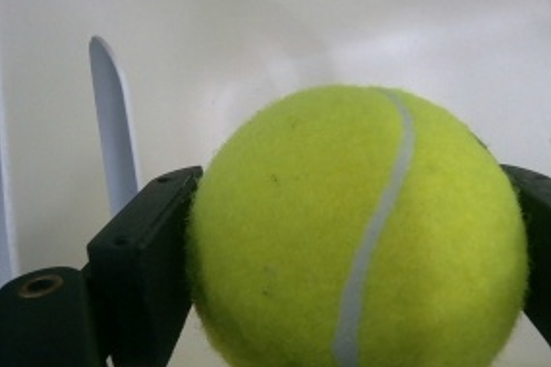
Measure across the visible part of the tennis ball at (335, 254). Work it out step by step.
True span ≈ 6.3 cm
Edge pixels: (192, 278), (522, 223)
Span in the image = sqrt((522 - 192)^2 + (278 - 223)^2) = 335 px
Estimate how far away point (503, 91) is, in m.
0.243
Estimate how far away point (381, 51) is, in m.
0.250
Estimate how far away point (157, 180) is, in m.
0.097
